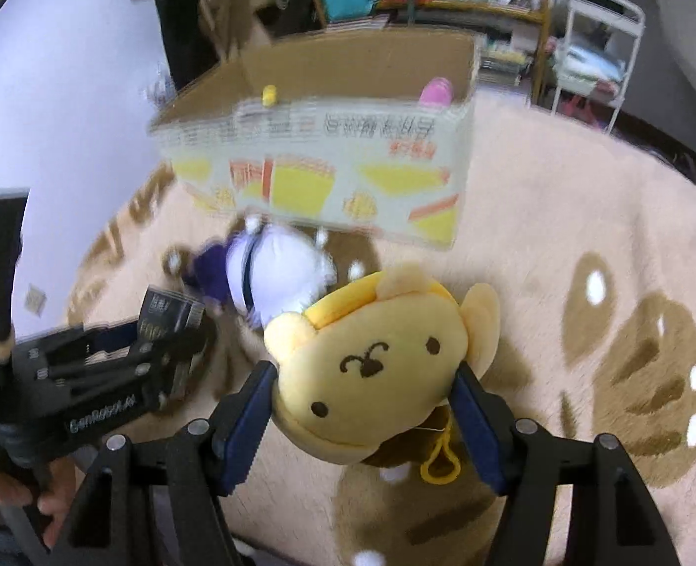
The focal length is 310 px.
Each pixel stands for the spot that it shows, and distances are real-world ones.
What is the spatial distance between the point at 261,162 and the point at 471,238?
161 millimetres

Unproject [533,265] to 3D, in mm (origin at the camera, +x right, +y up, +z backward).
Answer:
(135, 13, -194)

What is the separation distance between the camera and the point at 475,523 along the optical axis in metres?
0.13

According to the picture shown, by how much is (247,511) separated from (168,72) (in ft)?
4.10

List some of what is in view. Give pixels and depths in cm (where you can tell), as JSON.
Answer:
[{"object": "pack", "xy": [165, 319], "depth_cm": 17.0}, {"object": "doll", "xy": [269, 269], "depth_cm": 18.3}, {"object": "box", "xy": [334, 166], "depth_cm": 17.3}, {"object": "yellow dog plush", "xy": [374, 364], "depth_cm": 9.6}, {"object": "white rack", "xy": [597, 52]}]

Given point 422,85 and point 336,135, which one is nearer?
point 336,135

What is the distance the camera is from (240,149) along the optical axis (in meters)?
0.18

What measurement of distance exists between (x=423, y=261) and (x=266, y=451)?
0.571 ft

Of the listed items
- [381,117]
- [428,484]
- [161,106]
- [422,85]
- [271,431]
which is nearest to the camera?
[381,117]

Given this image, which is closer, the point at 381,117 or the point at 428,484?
the point at 381,117

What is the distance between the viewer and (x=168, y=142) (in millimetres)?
194

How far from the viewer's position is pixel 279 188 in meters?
0.21

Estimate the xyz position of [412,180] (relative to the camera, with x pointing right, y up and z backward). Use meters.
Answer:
(0.036, 0.058, -0.162)

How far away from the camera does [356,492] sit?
159 millimetres

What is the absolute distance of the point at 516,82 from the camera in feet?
2.30

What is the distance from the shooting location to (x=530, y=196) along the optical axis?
8.68 inches

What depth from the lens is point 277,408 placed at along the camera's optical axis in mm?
101

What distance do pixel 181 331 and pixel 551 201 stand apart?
29.7 cm
